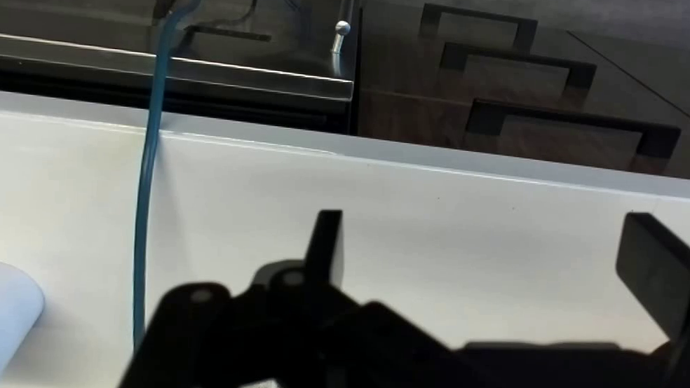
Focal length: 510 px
pixel of the counter ... 448,273
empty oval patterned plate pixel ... not found
the spot at pixel 638,9 depth ... 70.2 inches
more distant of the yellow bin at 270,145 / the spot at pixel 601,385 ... yellow bin not visible
distance from the spot at pixel 458,358 to the spot at pixel 536,357 ... 0.9 inches
